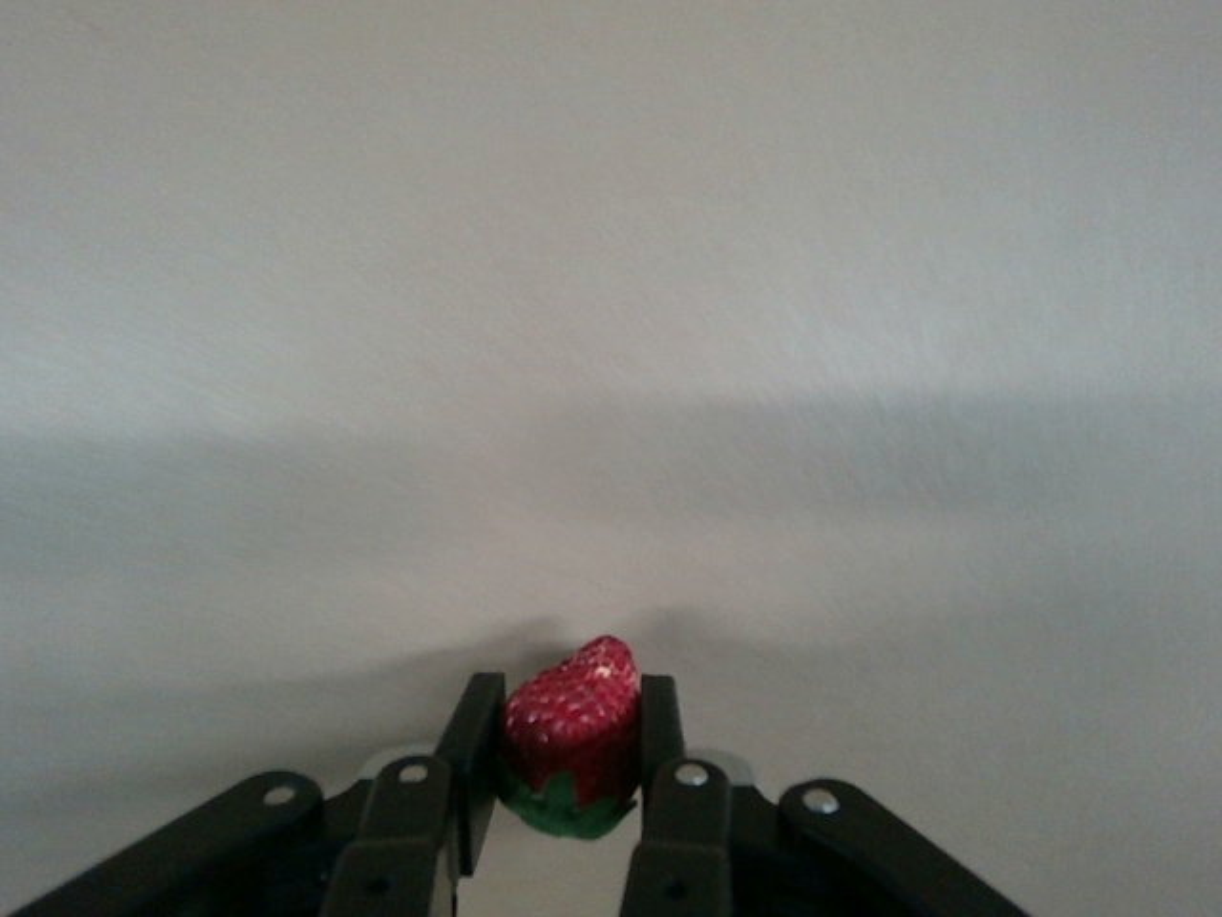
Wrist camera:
[INFO] gripper opening for the red strawberry: 2.6 centimetres.
